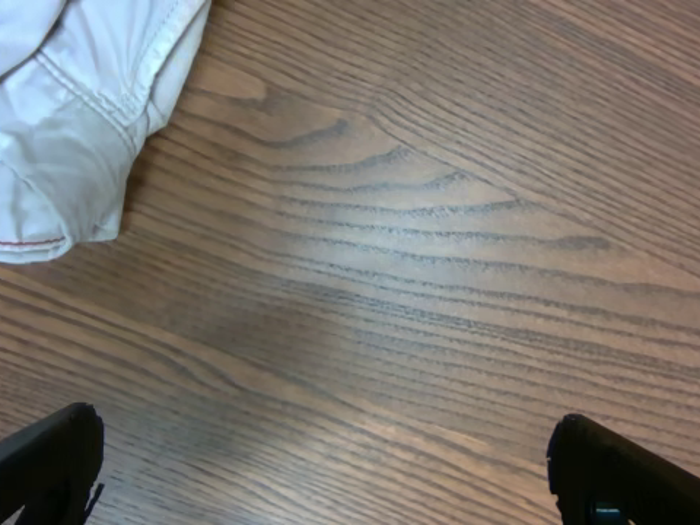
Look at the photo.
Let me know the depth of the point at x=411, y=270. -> 23.1 cm
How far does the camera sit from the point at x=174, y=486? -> 21.8 cm
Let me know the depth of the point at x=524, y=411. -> 24.3 cm
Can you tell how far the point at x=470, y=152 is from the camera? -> 23.3 cm
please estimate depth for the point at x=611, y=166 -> 24.4 cm
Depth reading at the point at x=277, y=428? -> 22.4 cm
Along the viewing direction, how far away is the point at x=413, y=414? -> 23.4 cm
